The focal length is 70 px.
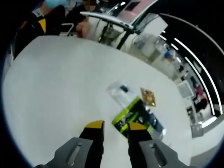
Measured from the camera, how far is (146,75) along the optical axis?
0.321 metres

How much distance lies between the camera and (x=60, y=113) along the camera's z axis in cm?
9.5

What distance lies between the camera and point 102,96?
0.155 m

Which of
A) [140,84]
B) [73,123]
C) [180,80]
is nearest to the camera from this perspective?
[73,123]

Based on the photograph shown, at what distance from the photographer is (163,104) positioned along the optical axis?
263 mm

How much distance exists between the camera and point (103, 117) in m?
0.132

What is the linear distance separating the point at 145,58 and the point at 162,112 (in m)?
2.953

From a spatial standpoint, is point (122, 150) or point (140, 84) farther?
point (140, 84)

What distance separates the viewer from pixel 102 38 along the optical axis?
1.285m

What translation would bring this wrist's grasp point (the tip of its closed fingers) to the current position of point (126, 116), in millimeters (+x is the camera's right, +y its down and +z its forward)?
(12, 9, 26)

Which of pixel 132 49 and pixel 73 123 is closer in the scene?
pixel 73 123

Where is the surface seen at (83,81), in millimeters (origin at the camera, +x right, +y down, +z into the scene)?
(-72, -13, 153)

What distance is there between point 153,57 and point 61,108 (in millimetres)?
3396

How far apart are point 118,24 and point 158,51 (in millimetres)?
2884

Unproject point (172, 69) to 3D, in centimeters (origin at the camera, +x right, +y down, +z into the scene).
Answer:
(168.1, -53.3, 171.8)

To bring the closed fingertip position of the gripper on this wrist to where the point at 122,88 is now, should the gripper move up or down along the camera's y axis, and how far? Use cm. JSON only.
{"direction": "up", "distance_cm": 5.4}

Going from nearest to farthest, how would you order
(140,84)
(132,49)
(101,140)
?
(101,140), (140,84), (132,49)

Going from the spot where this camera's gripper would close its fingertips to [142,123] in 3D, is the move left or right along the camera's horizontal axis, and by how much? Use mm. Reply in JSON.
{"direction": "right", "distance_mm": 52}

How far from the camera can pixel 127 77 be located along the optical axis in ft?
0.771

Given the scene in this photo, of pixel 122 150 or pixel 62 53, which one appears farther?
pixel 62 53

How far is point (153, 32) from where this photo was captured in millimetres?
2503

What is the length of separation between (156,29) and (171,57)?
1.801m

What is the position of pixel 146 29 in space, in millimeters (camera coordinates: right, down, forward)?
(1417, -2732, 2522)

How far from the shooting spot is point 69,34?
89.8 cm

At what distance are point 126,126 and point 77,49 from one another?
268 mm

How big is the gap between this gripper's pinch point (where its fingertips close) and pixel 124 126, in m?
0.027

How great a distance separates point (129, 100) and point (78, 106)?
0.122 m
